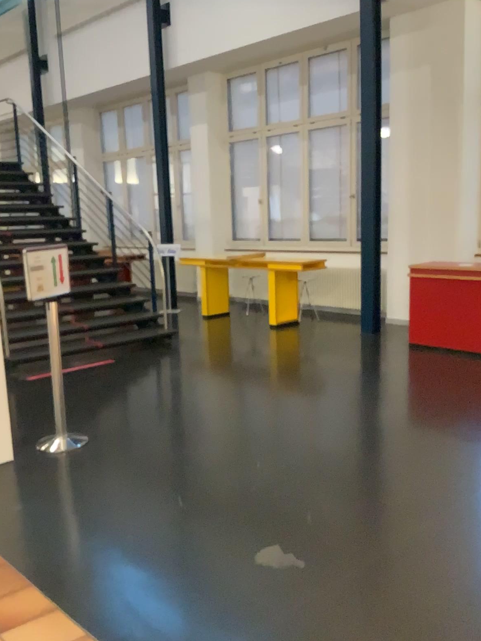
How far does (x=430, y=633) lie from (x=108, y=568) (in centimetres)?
137

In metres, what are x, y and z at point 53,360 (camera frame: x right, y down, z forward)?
(-1.22, 0.26, 4.26)

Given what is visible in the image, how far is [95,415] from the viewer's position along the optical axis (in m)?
4.93

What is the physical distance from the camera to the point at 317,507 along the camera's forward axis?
3.43m

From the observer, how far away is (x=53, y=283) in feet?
14.5

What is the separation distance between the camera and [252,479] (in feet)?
12.5

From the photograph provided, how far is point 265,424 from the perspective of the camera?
4675mm

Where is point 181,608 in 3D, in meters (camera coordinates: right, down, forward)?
(-0.23, 1.14, 2.58)

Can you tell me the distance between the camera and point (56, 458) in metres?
4.16

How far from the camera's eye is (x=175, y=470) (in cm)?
396

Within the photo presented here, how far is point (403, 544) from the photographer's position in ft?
9.93

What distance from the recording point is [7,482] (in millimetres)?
3851

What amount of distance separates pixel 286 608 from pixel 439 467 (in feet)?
5.47

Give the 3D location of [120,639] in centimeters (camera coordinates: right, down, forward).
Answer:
(-44, 118, 240)
